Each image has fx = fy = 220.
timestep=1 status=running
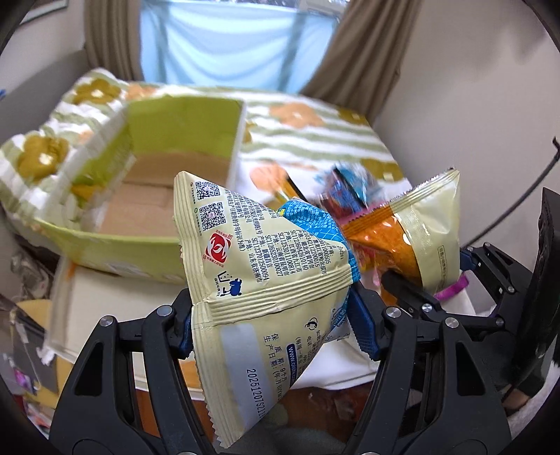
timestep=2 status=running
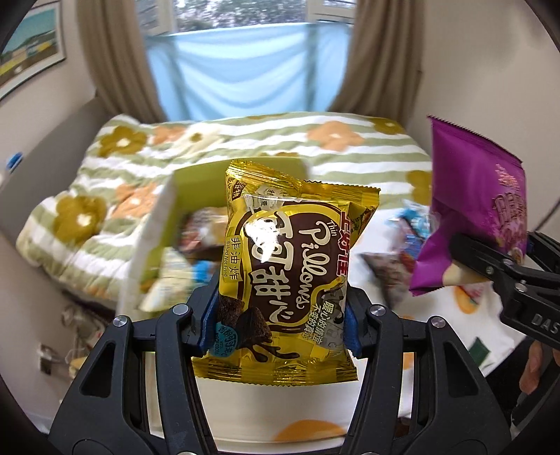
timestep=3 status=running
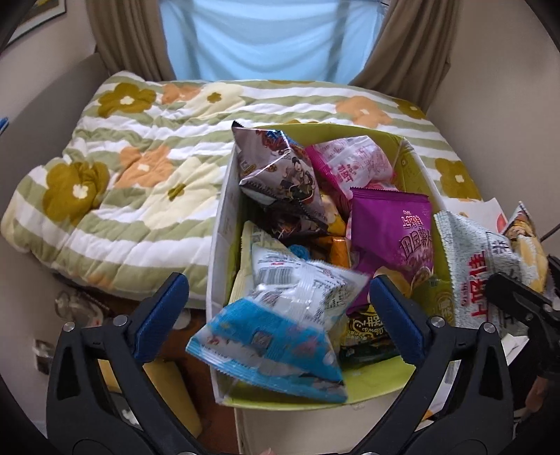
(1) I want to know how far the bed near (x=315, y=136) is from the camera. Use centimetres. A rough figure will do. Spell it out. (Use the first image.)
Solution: Ninety-one centimetres
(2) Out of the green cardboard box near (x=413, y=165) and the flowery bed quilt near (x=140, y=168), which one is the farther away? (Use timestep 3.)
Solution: The flowery bed quilt
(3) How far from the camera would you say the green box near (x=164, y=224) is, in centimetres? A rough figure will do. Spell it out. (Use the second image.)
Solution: Thirty-one centimetres
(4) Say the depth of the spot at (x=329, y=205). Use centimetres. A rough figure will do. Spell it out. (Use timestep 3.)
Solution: Twenty-six centimetres
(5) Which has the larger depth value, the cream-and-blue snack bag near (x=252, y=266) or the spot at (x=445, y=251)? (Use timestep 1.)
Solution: The spot at (x=445, y=251)
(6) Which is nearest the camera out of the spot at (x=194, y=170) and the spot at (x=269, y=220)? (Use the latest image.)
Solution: The spot at (x=269, y=220)
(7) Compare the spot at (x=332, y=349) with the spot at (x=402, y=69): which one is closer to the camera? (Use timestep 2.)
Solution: The spot at (x=332, y=349)
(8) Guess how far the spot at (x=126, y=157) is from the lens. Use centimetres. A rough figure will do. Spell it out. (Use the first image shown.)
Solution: Thirty-four centimetres
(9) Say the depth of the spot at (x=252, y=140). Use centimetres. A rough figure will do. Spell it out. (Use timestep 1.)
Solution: Seventy-nine centimetres
